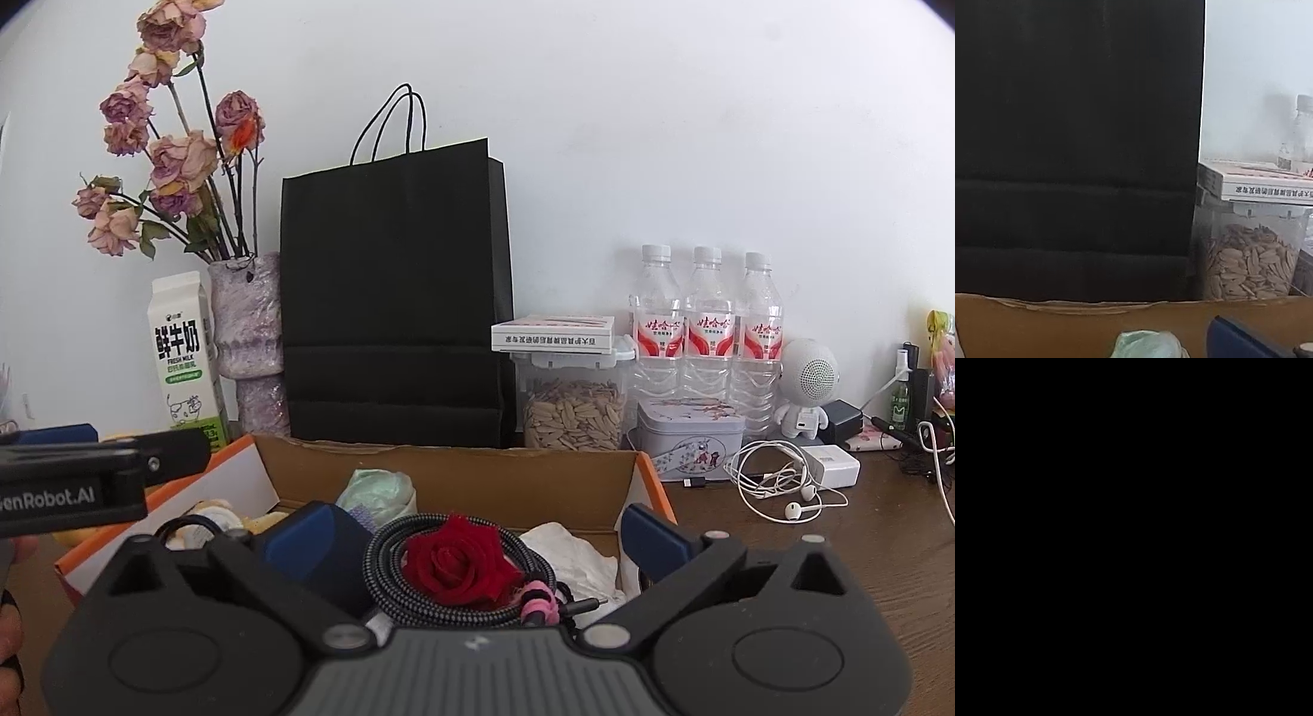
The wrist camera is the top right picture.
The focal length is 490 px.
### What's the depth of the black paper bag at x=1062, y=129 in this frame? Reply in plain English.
The black paper bag at x=1062, y=129 appears at a camera distance of 17.0 inches.

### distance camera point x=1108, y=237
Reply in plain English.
The camera is separated from point x=1108, y=237 by 17.8 inches.

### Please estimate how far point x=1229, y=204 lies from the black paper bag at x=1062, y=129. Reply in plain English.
Point x=1229, y=204 and the black paper bag at x=1062, y=129 are 6.5 inches apart.

